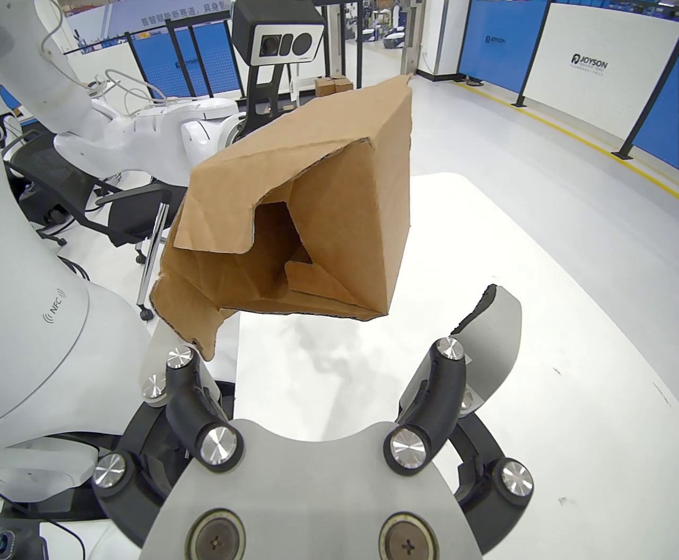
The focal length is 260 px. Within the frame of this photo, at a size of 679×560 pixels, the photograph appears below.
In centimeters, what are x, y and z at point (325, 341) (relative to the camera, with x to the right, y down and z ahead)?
(0.2, 10.0, 40.2)

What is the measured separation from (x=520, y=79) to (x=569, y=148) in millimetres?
1241

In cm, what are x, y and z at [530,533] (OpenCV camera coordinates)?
(21.4, 25.9, 23.1)

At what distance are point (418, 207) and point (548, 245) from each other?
125.7 cm

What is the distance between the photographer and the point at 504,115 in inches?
102.87

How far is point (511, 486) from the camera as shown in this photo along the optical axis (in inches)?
2.48

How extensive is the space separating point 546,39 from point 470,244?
3.450 m

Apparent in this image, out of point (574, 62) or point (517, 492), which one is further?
point (574, 62)

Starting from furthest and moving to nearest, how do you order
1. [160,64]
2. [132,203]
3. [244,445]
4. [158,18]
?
[158,18]
[160,64]
[132,203]
[244,445]

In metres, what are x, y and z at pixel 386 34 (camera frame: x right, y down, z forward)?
(1.117, -4.274, 4.134)

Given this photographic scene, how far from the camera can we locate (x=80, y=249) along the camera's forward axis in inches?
68.33

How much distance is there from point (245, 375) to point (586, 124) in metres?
3.600

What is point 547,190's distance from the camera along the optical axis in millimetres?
1654

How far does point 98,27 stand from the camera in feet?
10.113

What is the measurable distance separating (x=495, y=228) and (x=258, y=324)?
0.524 meters

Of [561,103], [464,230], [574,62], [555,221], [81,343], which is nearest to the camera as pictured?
[81,343]

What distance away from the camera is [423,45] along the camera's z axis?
136.18 inches

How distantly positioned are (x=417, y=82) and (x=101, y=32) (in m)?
4.511

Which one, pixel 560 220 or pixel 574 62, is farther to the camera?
pixel 574 62

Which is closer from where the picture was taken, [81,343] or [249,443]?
[249,443]

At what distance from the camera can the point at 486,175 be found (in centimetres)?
184.4

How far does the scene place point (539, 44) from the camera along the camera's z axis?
2.249 meters

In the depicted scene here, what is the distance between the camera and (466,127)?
2471 millimetres
